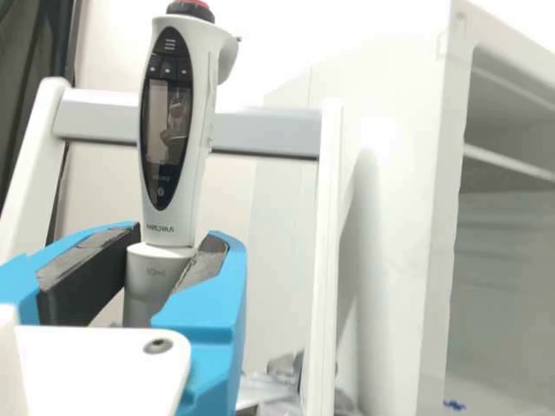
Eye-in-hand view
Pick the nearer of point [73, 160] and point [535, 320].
point [535, 320]
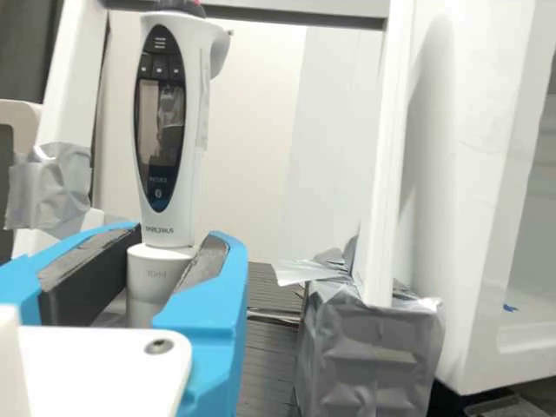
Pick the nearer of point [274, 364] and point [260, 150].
point [274, 364]
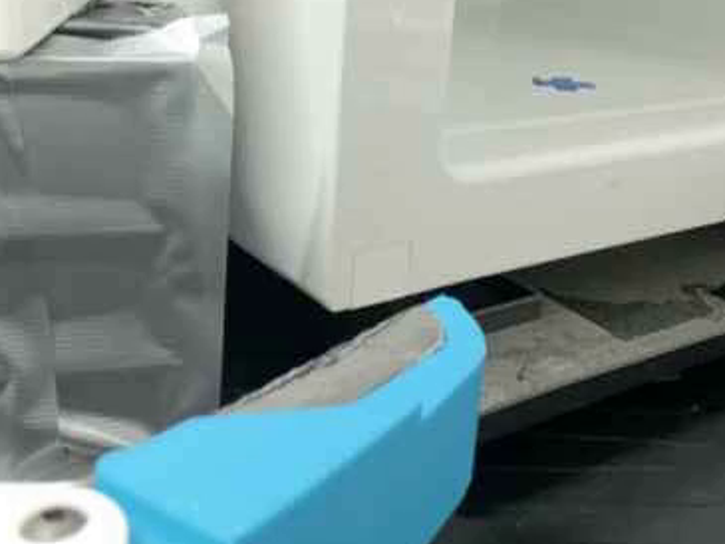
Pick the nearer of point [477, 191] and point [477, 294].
point [477, 191]
